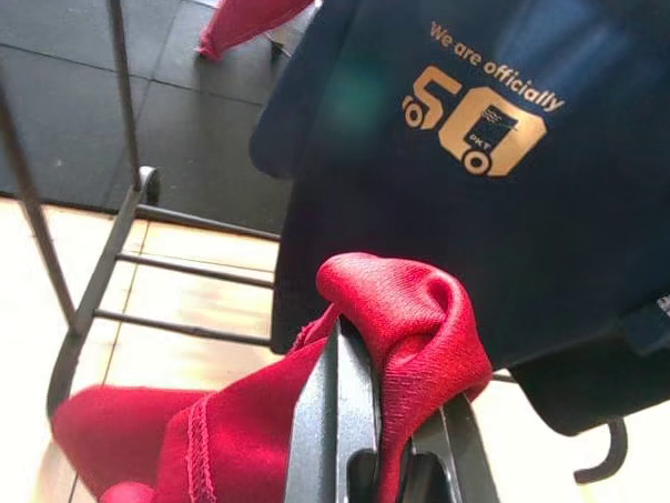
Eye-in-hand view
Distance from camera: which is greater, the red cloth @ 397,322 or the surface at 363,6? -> The surface at 363,6, it's more distant.
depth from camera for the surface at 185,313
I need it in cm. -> I'd estimate 86.2 centimeters.
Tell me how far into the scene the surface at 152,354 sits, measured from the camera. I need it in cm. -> The camera is 79.0 centimeters from the surface at 152,354.
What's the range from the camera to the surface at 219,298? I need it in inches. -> About 36.0 inches from the camera.
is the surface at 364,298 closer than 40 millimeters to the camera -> no
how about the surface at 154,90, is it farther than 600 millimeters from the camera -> yes
